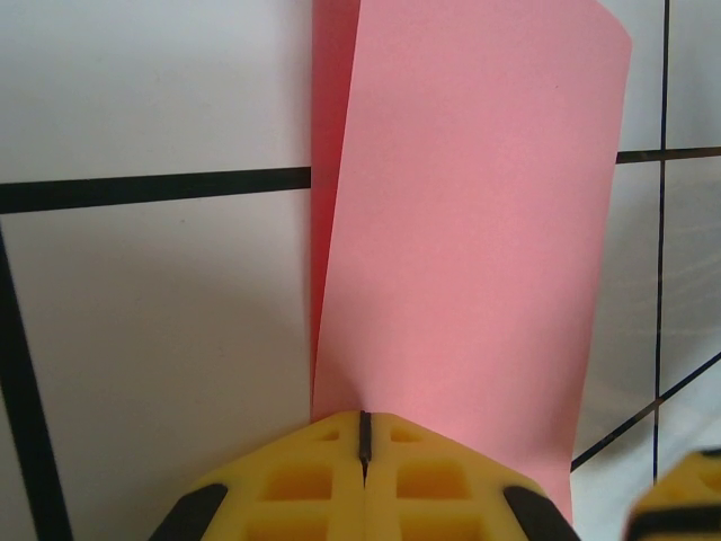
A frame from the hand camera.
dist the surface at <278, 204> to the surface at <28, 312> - 4 cm
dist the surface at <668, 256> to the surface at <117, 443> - 20 cm
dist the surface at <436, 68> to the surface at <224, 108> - 5 cm
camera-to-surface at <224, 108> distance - 7 cm
